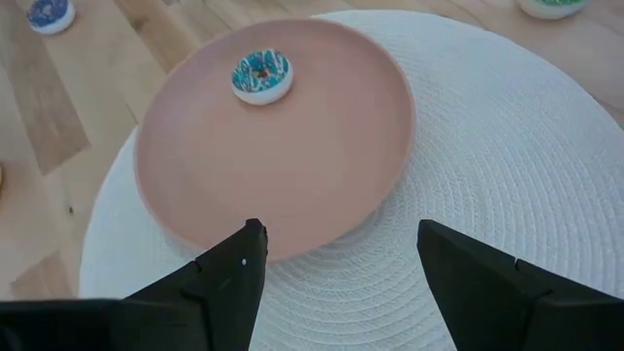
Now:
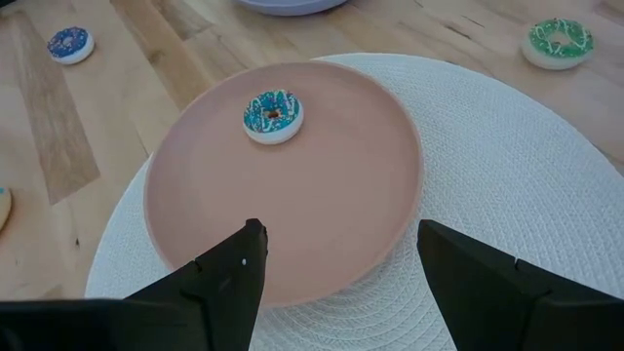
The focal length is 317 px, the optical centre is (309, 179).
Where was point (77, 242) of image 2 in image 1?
[71, 210]
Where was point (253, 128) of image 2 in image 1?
[243, 88]
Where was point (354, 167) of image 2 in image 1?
[346, 124]
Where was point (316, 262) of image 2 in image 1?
[309, 218]
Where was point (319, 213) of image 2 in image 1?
[311, 171]
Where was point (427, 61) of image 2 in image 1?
[420, 16]
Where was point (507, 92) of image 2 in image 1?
[502, 43]
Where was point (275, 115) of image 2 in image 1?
[264, 74]
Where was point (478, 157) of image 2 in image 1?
[471, 110]
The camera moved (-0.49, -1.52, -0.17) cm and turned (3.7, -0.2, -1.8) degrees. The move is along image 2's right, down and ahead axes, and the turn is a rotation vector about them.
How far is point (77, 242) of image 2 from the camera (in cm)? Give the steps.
Match in image 1: (71, 210)
Lens distortion: small
Corrected for the turn = (71, 210) rotated by (-3.7, 0.2, 1.8) degrees = (70, 223)
Shift in y = 223 - 242 = -19 px
Pixels from centre = 223 - 179 = 44 px
Depth = (focal length × move down - pixels from centre × move ahead) / shift = (317 × (-1.52) - 44 × (-0.17)) / (-19) = (-481.84 - (-7.48)) / (-19) = -474.36 / (-19) = 25.0 cm
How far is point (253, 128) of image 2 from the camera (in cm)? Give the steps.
Match in image 1: (243, 88)
Lens distortion: small
Corrected for the turn = (243, 88) rotated by (-3.7, 0.2, 1.8) degrees = (248, 108)
Shift in y = 108 - 128 = -20 px
Pixels from centre = 108 - 179 = -71 px
Depth = (focal length × move down - pixels from centre × move ahead) / shift = (317 × (-1.52) - (-71) × (-0.17)) / (-20) = (-481.84 - 12.07) / (-20) = -493.91 / (-20) = 24.7 cm
